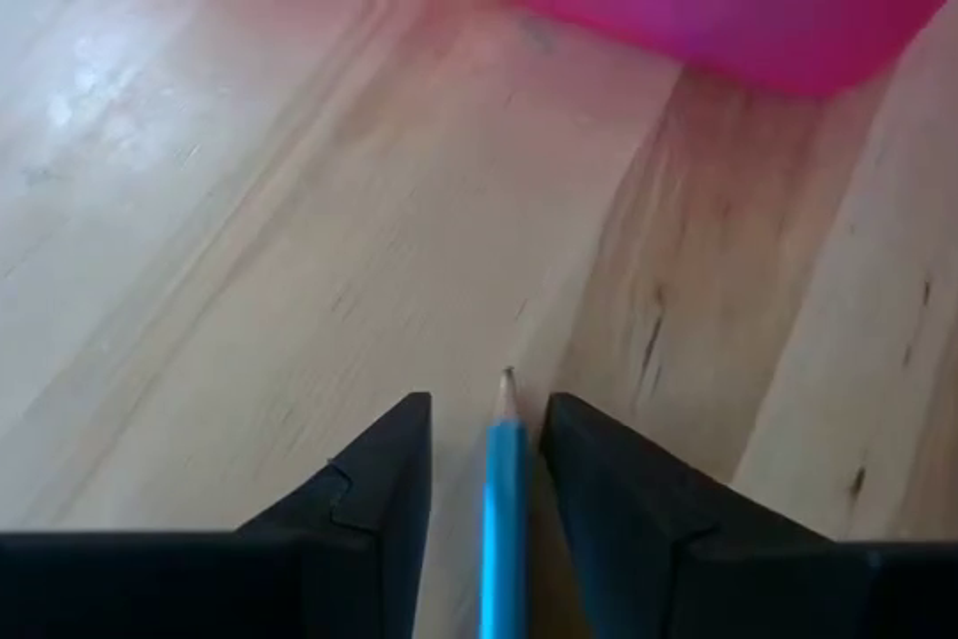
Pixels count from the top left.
In the eye-in-hand camera, the up/down gap between the gripper's aim and the blue pencil at <501, 506> is 0.8 centimeters down.
